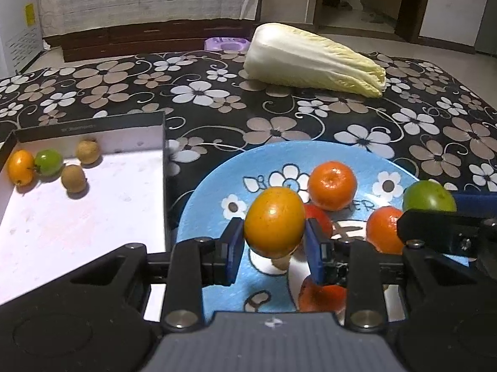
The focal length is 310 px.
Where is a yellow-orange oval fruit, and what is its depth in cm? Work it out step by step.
Pixel: (276, 215)
Edges: (270, 258), (278, 187)
Size in pixels = √((278 − 270)² + (258 − 187)²) = 71 px
Physical size ≈ 3.5 cm
Distance = focal length × physical size ÷ size in pixels = 310 × 3.5 ÷ 71 = 15.3 cm
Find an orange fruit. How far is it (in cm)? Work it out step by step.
Pixel: (332, 183)
Edges: (308, 186), (357, 186)
Size in pixels = 357 − 308 = 49 px
Physical size ≈ 3.9 cm
Distance = focal length × physical size ÷ size in pixels = 310 × 3.9 ÷ 49 = 24.7 cm
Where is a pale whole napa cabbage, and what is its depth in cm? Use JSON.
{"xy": [283, 54], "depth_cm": 39.6}
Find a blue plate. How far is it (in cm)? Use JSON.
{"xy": [265, 285], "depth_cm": 19.8}
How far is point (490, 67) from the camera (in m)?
2.429
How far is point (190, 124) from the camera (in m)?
0.345
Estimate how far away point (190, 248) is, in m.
0.100
